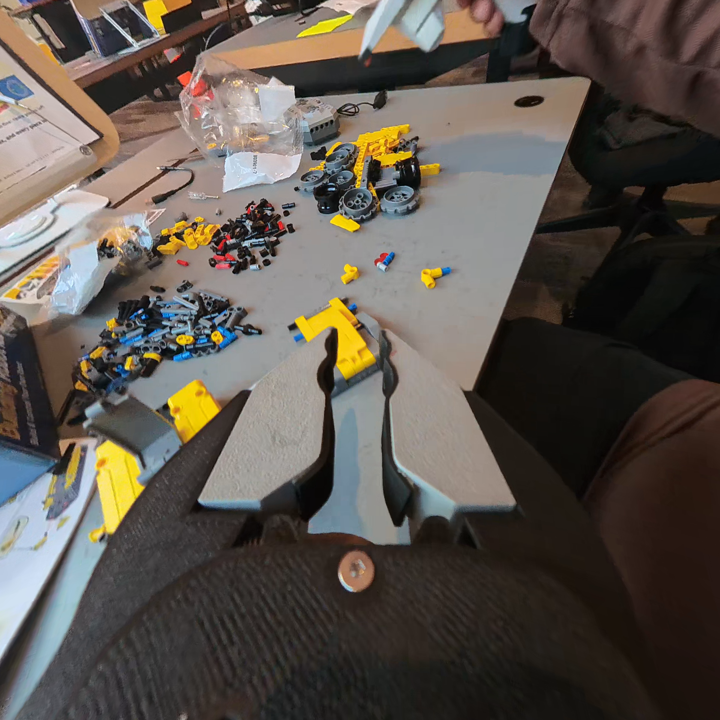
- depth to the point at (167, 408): 20 cm
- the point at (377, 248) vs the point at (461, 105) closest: The point at (377, 248)
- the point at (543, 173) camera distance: 30 cm
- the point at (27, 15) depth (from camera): 372 cm
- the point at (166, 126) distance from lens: 314 cm
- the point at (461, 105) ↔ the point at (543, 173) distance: 22 cm
